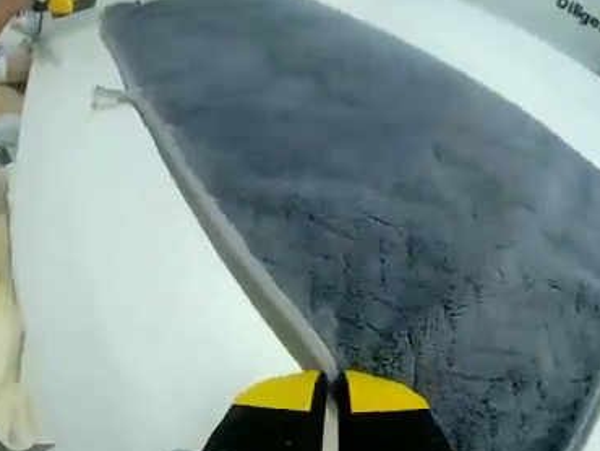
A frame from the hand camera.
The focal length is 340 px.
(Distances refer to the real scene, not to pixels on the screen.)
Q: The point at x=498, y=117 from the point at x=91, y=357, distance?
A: 34.8 centimeters.
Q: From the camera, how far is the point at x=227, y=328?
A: 13.0 centimeters.
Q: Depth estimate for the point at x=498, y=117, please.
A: 27.1 centimeters.
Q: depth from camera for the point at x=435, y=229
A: 16.7 centimeters.
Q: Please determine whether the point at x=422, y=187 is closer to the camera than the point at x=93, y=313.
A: Nope.
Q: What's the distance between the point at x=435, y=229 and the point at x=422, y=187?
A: 3.3 centimeters.
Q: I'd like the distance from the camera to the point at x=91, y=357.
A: 11.3 centimeters.
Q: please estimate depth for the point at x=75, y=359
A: 11.1 centimeters.
